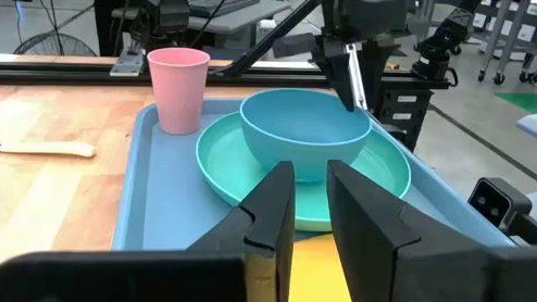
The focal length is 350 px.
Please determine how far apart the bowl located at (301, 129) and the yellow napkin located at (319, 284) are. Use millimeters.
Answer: about 222 millimeters
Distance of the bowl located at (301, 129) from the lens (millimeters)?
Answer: about 479 millimeters
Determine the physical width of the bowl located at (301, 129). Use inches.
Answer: about 5.7 inches
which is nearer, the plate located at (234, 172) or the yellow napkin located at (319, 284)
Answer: the yellow napkin
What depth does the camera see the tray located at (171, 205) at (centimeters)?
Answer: about 36.7 centimeters
